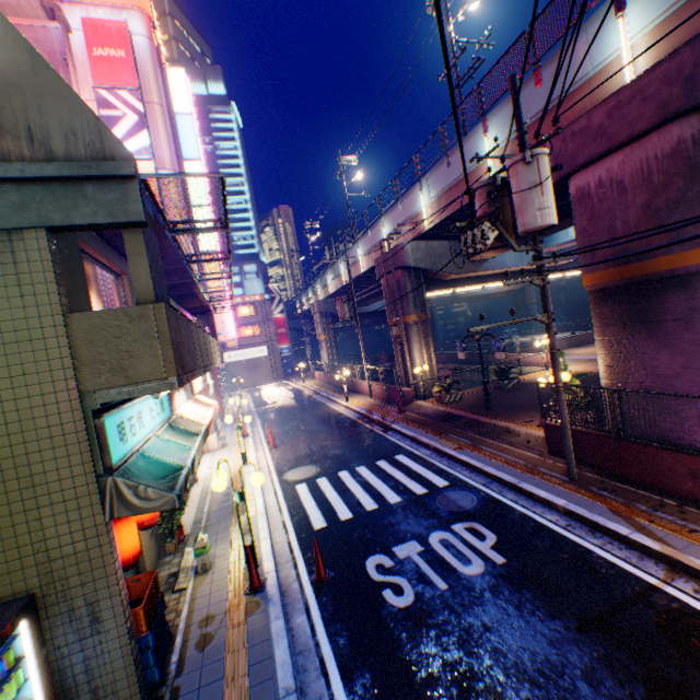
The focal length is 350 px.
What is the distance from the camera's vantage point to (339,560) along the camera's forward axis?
7.54 meters

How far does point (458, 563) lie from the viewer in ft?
22.3

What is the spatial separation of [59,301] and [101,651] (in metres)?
4.58

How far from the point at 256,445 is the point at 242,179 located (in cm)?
7515

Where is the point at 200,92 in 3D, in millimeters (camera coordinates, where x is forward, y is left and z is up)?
(74688, 31859, 54965)

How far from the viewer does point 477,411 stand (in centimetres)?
1573

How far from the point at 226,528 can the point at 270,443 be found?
8.56 meters

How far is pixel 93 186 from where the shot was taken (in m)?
4.58

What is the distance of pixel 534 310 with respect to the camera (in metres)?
51.3

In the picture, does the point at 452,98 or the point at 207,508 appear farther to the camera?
the point at 207,508

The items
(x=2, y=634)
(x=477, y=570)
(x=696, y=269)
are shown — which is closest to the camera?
(x=2, y=634)

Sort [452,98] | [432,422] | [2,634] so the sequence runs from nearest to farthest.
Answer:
1. [452,98]
2. [2,634]
3. [432,422]

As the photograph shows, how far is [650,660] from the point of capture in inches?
176

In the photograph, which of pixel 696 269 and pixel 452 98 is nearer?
pixel 452 98

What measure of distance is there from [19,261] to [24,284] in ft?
0.95

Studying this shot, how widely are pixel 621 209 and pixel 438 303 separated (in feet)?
128

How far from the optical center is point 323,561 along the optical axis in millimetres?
7098

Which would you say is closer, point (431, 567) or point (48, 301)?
point (48, 301)

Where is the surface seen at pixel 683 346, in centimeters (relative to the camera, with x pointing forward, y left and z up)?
(818, -778, 9)

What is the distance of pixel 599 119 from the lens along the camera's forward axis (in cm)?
888

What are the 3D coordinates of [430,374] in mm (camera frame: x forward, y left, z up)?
(21062, -4838, -1481)

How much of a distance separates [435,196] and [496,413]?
10.7 meters

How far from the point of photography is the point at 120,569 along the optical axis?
4.79m
